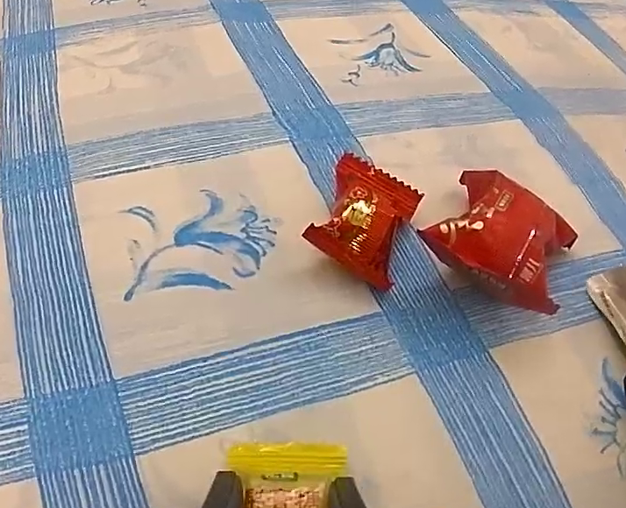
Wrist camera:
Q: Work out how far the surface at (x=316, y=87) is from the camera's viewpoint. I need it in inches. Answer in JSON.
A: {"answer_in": 12.0}
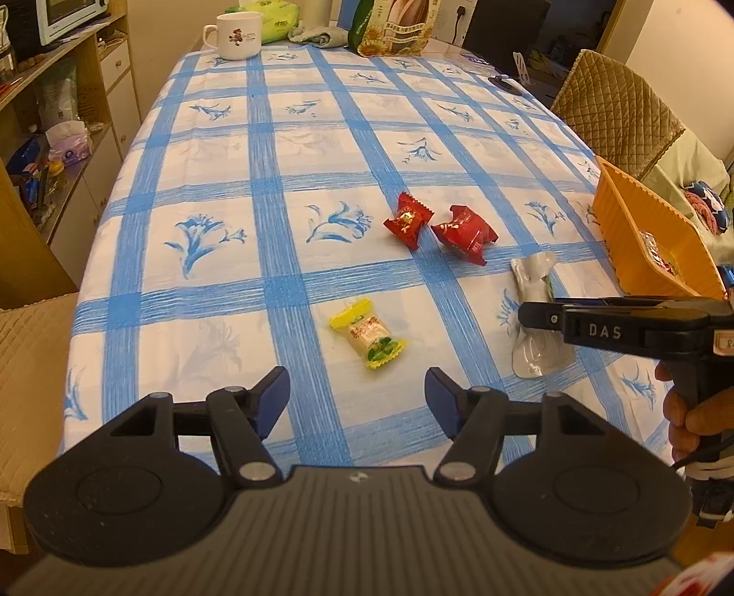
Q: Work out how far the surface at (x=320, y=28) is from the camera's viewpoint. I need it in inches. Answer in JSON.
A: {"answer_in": 21.7}
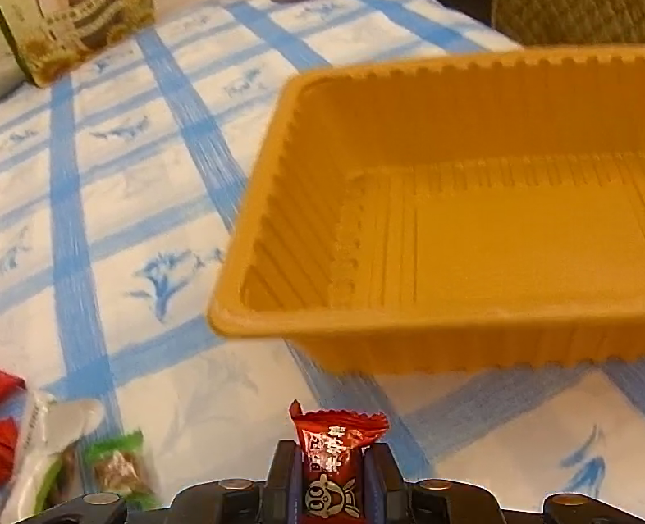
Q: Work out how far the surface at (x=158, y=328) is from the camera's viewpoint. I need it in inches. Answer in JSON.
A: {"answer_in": 13.2}
